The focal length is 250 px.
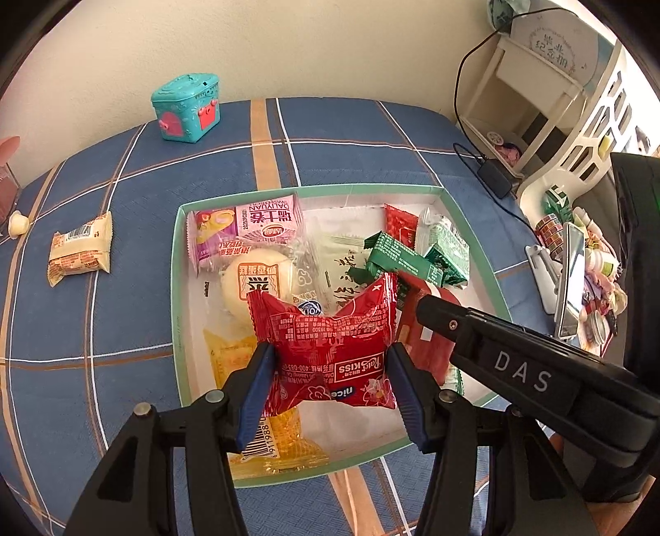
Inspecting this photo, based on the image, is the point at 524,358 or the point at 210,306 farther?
the point at 210,306

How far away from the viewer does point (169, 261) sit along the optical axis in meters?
0.20

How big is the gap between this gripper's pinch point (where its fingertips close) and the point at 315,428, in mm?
83

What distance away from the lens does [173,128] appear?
245 mm

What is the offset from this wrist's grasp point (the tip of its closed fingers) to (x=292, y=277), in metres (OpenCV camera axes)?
(-0.022, -0.039, 0.027)

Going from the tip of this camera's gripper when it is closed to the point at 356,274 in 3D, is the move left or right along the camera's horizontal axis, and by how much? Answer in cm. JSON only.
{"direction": "right", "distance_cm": 2.0}

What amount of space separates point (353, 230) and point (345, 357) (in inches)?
6.45

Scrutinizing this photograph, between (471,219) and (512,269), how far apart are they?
9.0 cm

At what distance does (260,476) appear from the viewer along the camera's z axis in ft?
0.41

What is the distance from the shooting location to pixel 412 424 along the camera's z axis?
73mm

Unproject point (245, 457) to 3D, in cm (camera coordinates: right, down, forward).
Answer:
(-4.8, 9.9, 11.5)

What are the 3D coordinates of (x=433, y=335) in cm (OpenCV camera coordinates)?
(6.8, 3.3, 15.2)

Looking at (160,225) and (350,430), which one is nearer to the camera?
(350,430)

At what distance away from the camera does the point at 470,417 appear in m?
0.06

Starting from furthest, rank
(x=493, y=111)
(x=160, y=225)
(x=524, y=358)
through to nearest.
(x=493, y=111), (x=160, y=225), (x=524, y=358)

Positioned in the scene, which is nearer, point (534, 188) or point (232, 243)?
point (232, 243)

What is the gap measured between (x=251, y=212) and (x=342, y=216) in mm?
99

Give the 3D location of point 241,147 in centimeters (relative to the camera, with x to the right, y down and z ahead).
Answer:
(-10.9, -16.9, 27.0)

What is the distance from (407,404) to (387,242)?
13.0cm

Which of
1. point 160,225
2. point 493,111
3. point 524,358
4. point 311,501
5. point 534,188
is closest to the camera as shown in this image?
point 524,358

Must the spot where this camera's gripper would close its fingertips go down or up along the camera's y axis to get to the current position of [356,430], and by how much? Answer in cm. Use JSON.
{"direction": "down", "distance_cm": 7.9}

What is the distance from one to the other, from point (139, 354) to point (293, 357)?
6.13 inches

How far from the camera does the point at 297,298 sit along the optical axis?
0.528 feet

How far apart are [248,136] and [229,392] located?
12.57 inches

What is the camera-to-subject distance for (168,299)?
187mm

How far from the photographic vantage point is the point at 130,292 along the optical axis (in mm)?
181

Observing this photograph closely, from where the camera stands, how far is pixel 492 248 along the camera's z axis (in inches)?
11.13
